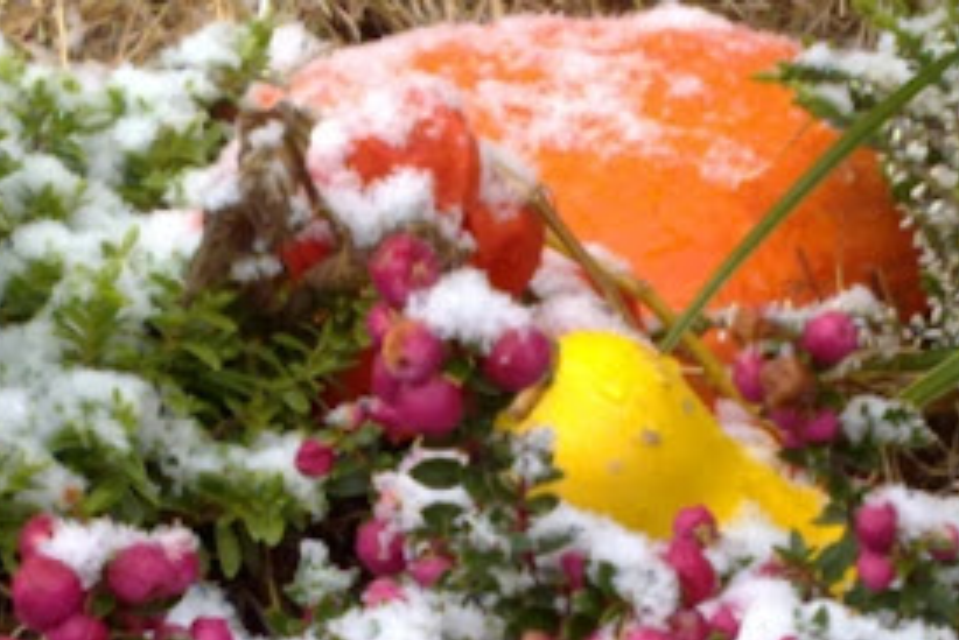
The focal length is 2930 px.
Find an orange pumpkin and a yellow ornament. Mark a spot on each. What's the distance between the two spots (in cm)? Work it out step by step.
Orange pumpkin: pixel (656, 145), depth ≈ 118.5 cm
Yellow ornament: pixel (656, 445), depth ≈ 102.2 cm
Gap in the image plane ≈ 13.6 cm
Depth gap = 118.5 - 102.2 = 16.3 cm
Straight-line distance = √(gap in the image plane² + depth gap²) = √(13.6² + 16.3²) = 21.2 cm
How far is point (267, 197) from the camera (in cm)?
102.3
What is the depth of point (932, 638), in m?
0.88
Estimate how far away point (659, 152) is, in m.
1.18
